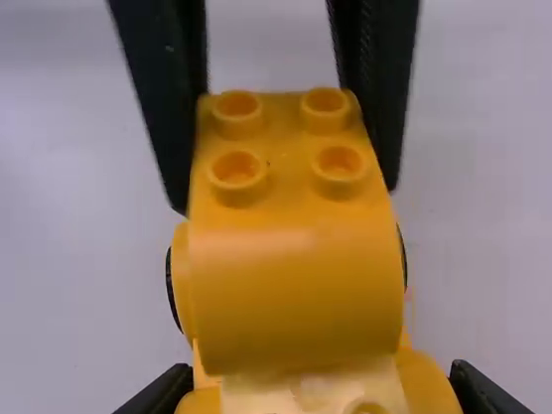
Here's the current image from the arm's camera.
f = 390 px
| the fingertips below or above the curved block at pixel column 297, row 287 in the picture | Below. |
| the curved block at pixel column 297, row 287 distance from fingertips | 1.7 inches. |
